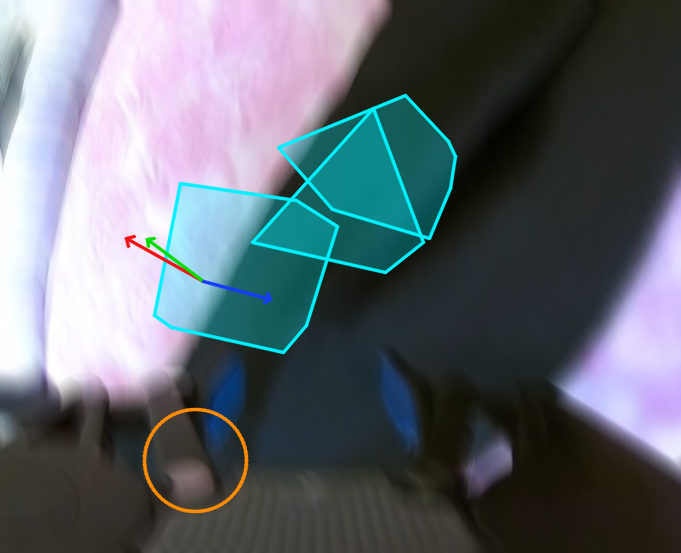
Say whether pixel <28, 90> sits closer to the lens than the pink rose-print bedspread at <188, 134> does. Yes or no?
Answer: no
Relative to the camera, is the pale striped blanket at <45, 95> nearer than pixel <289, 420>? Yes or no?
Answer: no
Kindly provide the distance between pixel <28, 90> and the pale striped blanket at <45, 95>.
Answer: 3.6 cm
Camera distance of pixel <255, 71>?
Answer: 31.5 cm
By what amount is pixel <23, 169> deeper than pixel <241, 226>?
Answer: 14.9 cm
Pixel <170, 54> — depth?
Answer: 39.6 cm
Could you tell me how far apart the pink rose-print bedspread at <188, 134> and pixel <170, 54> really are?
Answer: 13.8 cm
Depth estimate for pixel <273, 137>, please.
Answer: 29.5 cm
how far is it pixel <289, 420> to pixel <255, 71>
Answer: 27.7 cm
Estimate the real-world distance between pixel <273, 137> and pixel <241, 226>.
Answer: 7.1 cm
